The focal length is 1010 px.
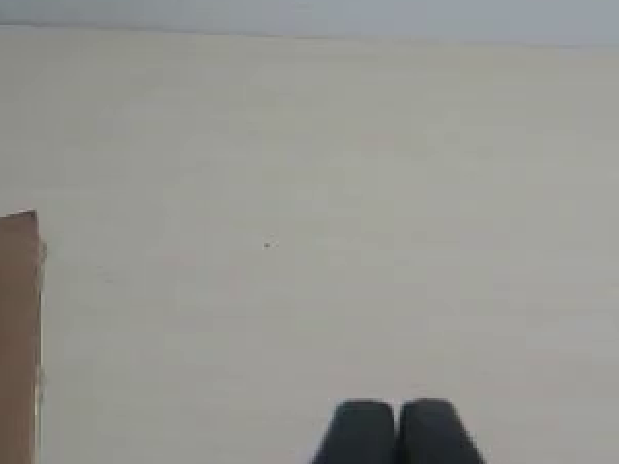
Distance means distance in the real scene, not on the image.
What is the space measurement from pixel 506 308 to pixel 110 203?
0.199 m

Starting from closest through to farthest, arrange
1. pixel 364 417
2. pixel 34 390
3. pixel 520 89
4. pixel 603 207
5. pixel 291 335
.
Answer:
pixel 364 417 → pixel 34 390 → pixel 291 335 → pixel 603 207 → pixel 520 89

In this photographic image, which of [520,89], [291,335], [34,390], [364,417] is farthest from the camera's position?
[520,89]

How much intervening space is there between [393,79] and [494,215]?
159 mm

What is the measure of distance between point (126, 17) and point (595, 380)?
0.421 metres

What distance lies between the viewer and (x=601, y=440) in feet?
1.238

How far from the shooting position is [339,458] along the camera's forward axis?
0.100 metres

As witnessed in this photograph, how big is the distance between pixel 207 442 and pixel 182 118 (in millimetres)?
252

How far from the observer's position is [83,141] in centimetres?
55.5

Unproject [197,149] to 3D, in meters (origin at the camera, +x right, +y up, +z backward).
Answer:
(-0.060, 0.045, -0.552)

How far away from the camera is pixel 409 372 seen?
0.406 m

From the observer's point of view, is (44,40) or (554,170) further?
(44,40)

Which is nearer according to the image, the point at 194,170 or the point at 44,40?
the point at 194,170

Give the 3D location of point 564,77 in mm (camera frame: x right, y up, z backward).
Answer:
(164, 100, -641)

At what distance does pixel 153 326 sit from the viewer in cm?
42.5

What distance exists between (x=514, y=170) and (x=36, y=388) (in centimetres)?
27.6

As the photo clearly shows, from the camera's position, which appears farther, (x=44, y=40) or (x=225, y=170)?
(x=44, y=40)

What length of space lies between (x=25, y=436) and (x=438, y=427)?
285 millimetres

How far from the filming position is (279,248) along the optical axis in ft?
1.561

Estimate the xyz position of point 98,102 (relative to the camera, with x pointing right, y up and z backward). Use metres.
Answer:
(-0.121, 0.075, -0.594)

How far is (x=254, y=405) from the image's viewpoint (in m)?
0.390

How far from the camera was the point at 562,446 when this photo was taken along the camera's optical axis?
0.374 m

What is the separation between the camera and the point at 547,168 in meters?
0.544
